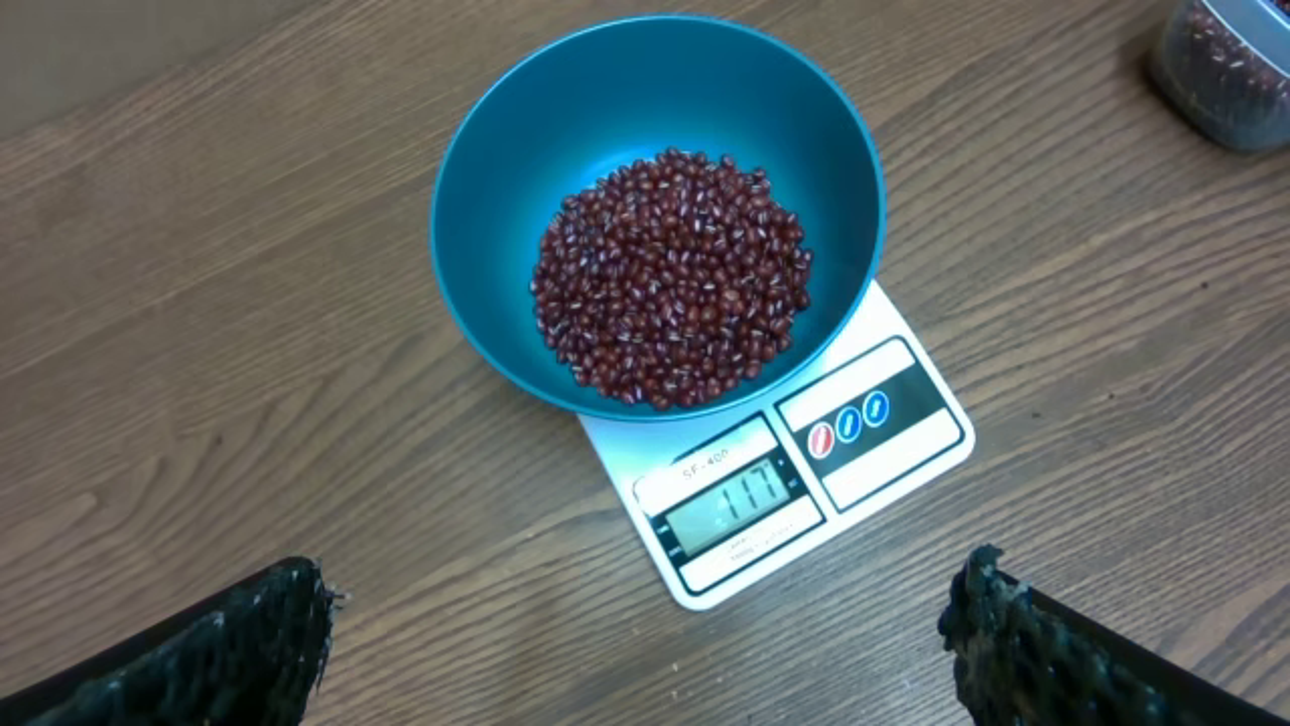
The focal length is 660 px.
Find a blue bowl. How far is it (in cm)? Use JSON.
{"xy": [656, 81], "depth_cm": 28.8}
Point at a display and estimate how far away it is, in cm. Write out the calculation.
Location: (750, 495)
Opposite edges: (675, 537), (779, 478)
Span in the image = sqrt((779 - 675)**2 + (537 - 478)**2) = 120 px
Actual span ~ 5.2 cm
Depth = focal length * actual span / span in the image = 660 * 5.2 / 120 = 28.6 cm
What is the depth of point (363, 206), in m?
0.376
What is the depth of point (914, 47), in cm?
37.3
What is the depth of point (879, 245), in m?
0.225
